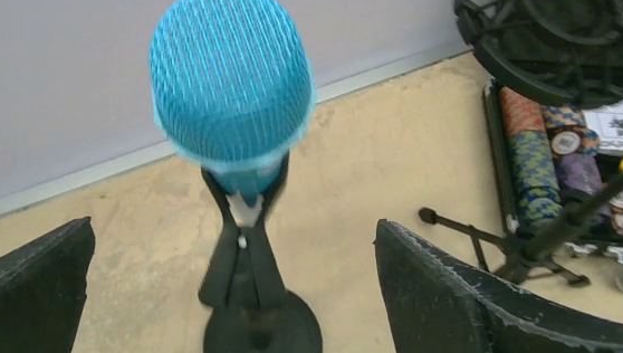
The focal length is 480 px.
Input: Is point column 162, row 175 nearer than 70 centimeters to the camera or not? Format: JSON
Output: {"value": true}
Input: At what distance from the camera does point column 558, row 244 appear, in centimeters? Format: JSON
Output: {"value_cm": 37.1}
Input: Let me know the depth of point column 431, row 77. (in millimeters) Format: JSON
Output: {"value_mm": 628}
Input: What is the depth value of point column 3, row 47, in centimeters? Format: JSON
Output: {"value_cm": 37.7}
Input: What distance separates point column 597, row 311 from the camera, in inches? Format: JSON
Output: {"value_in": 19.4}
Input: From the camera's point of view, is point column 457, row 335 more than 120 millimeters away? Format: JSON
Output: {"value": false}
